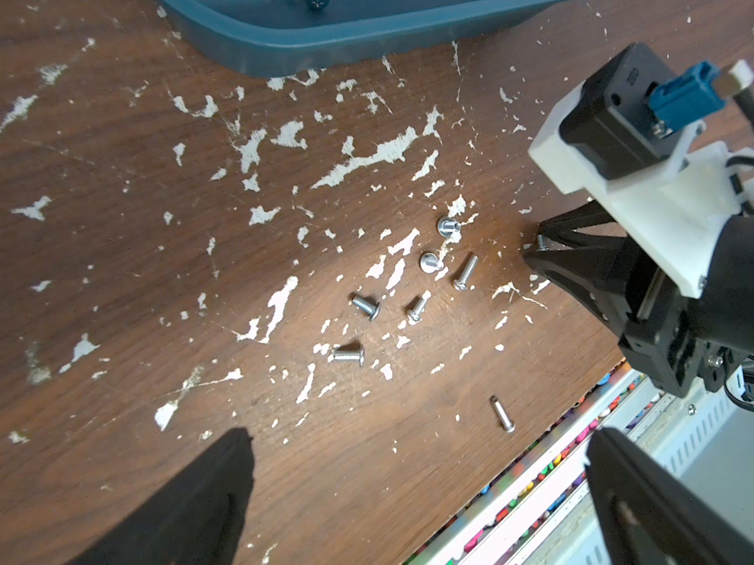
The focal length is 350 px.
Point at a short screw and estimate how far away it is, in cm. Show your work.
Pixel: (497, 406)
Opposite edges: (490, 397), (512, 431)
Span in the image = sqrt((512 - 490)^2 + (431 - 397)^2) = 40 px
Actual span: about 2.9 cm
Depth = focal length * actual span / span in the image = 350 * 2.9 / 40 = 25.4 cm
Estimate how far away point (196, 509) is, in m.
0.071
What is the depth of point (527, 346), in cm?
25.3
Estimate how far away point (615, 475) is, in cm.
8.3
